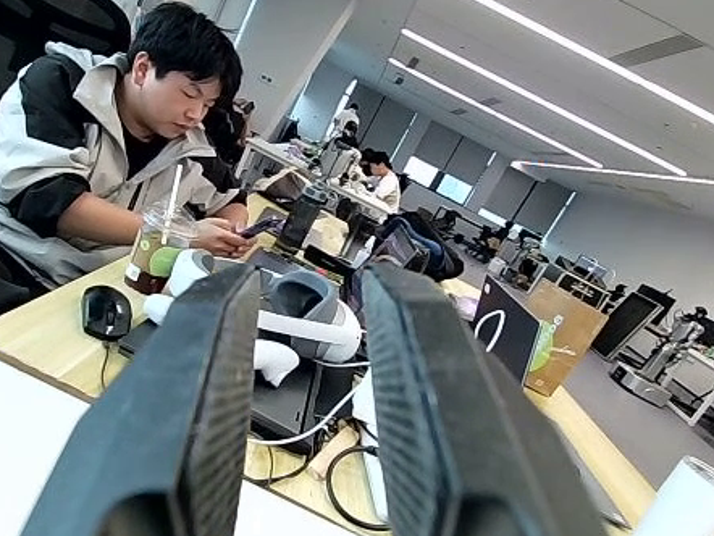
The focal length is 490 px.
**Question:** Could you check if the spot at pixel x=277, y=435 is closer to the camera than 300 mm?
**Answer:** no

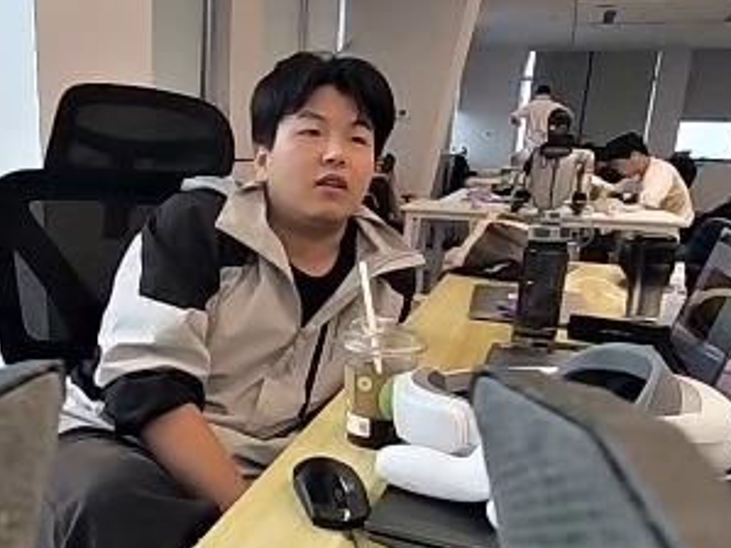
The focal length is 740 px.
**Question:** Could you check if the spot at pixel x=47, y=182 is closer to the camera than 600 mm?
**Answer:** no

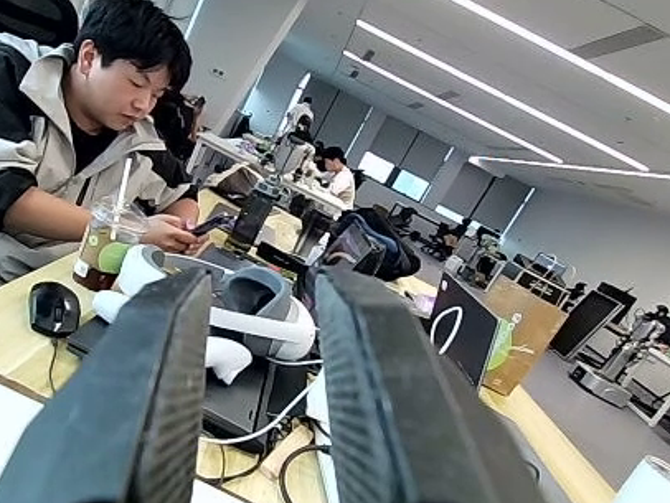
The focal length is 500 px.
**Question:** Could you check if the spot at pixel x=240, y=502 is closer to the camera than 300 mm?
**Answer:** no

